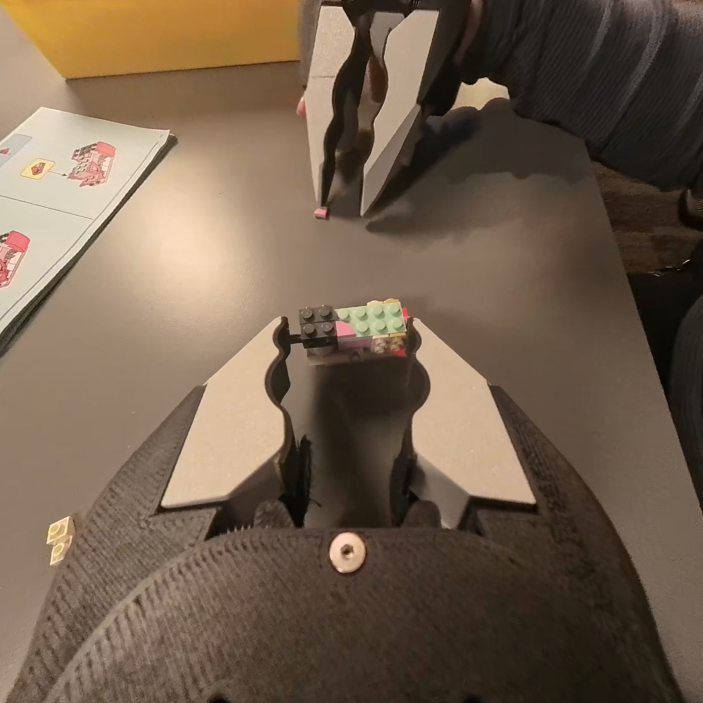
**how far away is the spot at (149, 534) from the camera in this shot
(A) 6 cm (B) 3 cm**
(A)

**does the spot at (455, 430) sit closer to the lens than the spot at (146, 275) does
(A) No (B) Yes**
(B)

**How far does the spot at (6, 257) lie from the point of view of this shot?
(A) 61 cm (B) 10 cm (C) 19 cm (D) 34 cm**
(C)

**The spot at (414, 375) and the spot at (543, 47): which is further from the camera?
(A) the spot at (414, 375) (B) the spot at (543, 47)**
(B)

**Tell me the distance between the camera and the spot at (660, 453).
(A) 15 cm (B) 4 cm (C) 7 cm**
(A)

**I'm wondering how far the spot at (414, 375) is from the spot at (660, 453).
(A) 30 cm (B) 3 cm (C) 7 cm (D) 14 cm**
(D)

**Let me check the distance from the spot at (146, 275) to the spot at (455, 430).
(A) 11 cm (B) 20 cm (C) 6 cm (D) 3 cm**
(B)

